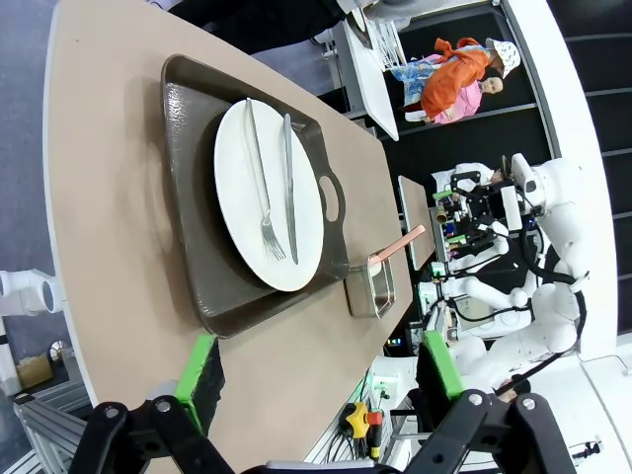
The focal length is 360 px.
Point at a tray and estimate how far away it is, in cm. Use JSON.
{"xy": [183, 148], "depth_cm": 34.1}
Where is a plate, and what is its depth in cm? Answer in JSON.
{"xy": [232, 197], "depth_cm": 38.2}
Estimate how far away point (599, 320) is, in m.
3.497
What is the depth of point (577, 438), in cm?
230.2
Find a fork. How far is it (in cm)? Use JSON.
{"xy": [270, 233], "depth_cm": 44.6}
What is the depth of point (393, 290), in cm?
81.7
